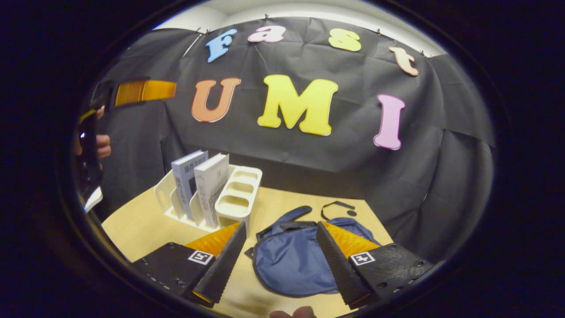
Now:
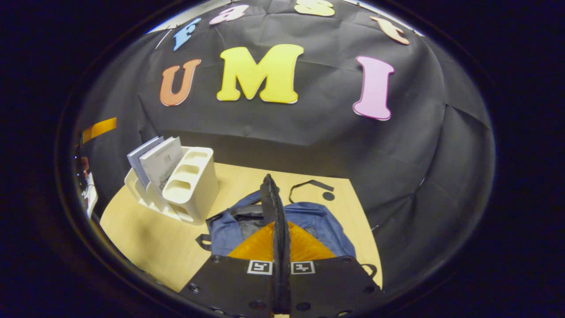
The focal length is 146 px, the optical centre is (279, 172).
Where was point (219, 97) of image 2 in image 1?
[259, 122]
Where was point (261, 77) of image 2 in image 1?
[302, 109]
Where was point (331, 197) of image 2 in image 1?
[354, 214]
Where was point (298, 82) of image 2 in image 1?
[331, 117]
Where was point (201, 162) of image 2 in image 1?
[252, 181]
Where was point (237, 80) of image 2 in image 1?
[279, 108]
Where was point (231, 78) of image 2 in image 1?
[274, 106]
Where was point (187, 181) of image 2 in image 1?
[243, 197]
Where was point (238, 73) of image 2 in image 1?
[280, 102]
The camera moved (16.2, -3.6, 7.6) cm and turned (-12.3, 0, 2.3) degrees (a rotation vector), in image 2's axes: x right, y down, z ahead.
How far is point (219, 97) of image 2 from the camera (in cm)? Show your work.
Match in image 1: (259, 122)
Lens distortion: too large to triangulate
Estimated depth ≈ 54.0 cm
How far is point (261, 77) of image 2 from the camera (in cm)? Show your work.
Match in image 1: (302, 109)
Lens distortion: too large to triangulate
Estimated depth ≈ 46.2 cm
